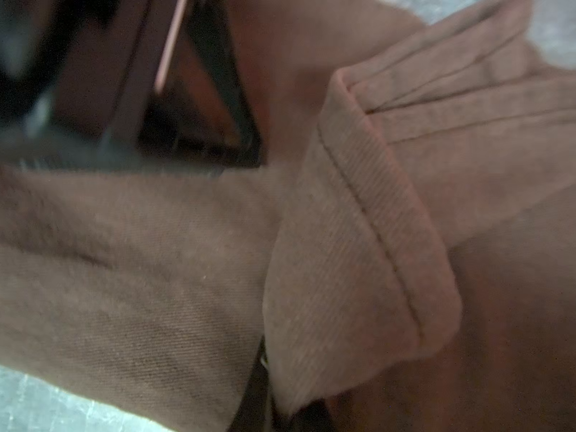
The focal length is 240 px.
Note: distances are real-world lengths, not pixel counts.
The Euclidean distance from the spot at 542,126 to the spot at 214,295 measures 19.5 centimeters.
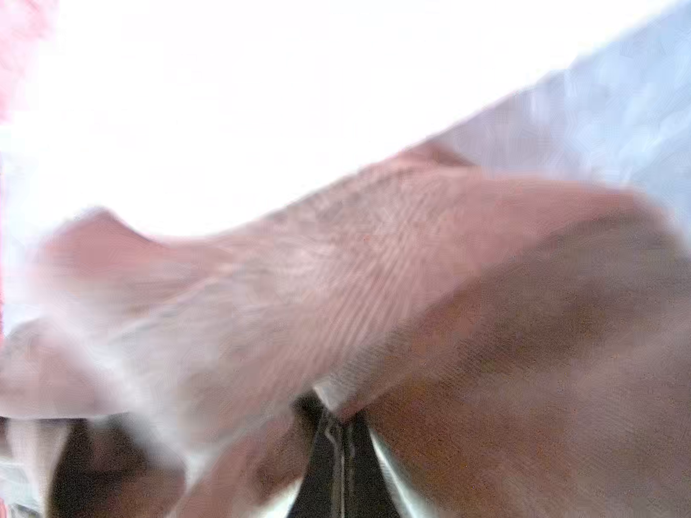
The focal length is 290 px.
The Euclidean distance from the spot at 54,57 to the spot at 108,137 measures 21.6 centimeters.
